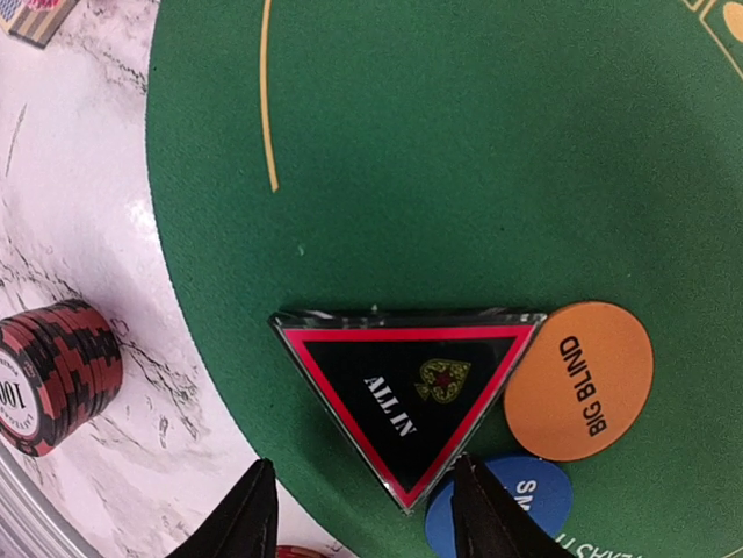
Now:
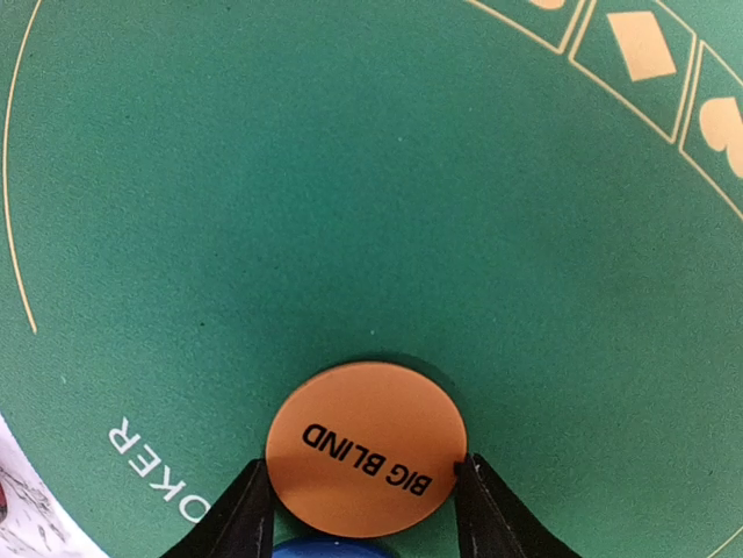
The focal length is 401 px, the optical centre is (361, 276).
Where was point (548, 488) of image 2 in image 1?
[681, 440]
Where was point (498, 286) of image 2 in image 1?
[703, 267]
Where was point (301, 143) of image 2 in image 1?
[611, 108]
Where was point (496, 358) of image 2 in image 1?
[688, 321]
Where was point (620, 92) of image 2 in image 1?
out of view
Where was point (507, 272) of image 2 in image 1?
[710, 259]
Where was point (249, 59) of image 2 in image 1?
[575, 19]
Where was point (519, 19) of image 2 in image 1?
out of view
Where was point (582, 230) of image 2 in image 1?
out of view
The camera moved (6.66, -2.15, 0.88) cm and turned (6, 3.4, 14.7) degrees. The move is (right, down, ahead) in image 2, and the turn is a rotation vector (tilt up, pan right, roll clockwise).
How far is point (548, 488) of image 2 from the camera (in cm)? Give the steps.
Match in image 1: (681, 440)
Lens distortion: too large to triangulate
Depth by eye ≈ 9.5 cm
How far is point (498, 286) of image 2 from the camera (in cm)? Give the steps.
Match in image 1: (703, 267)
Lens distortion: too large to triangulate
Depth by eye ≈ 9.3 cm
